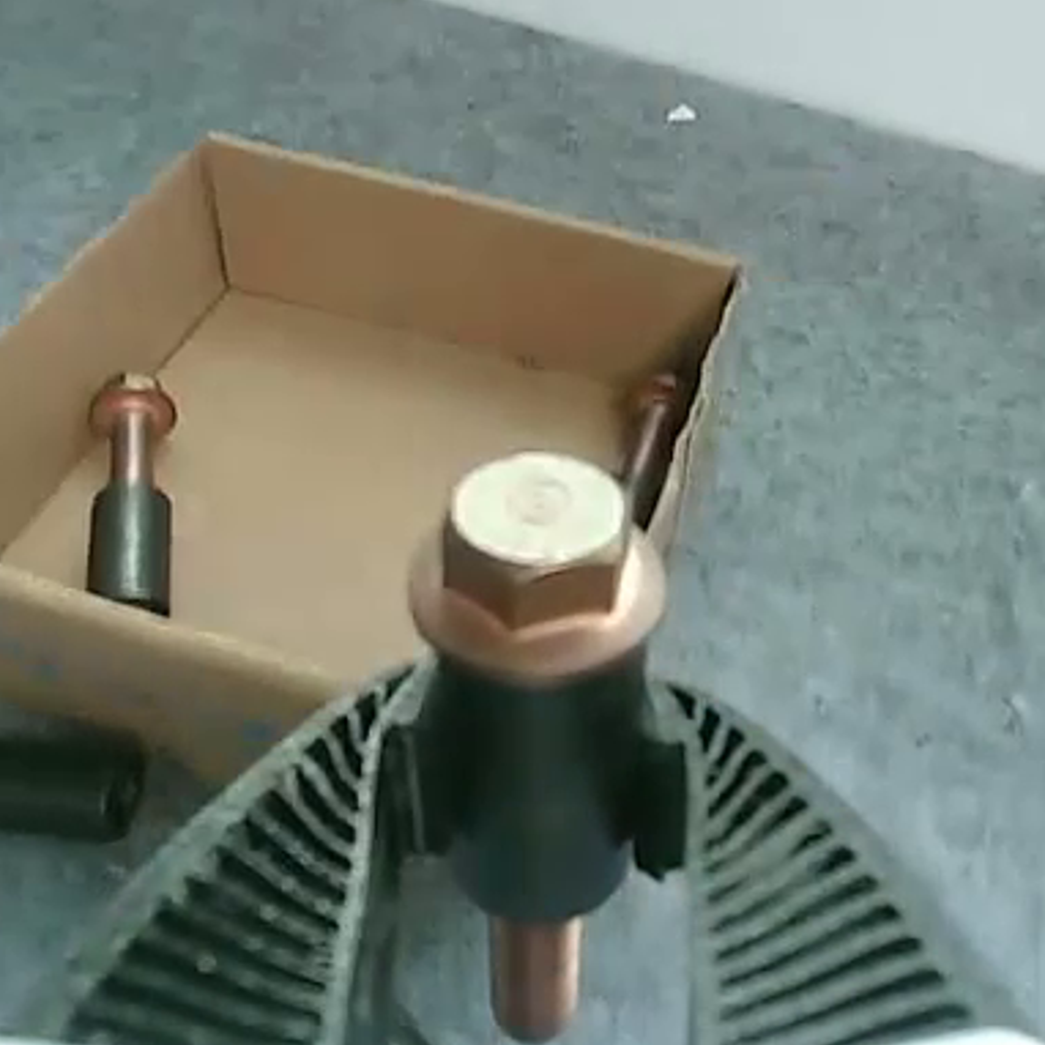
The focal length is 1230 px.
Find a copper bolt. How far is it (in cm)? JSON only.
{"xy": [129, 414], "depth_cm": 31.2}
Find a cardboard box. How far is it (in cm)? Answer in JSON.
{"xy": [359, 335], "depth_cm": 35.9}
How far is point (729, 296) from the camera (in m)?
0.319
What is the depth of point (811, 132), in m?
0.462
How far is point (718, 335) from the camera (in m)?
0.299
